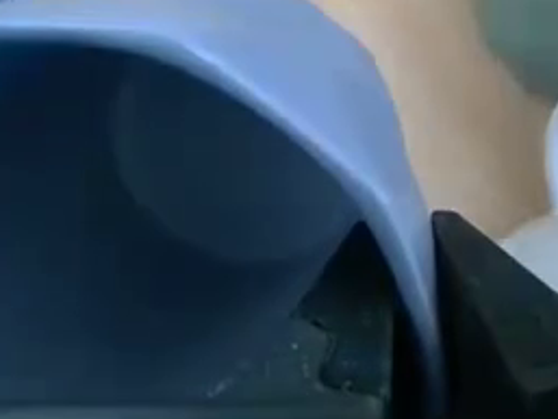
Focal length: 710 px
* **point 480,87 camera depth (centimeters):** 25.3
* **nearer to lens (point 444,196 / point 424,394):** point 424,394
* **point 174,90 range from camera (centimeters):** 14.6
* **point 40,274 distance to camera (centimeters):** 13.6
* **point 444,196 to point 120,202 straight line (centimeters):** 13.0
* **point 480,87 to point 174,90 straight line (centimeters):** 14.5
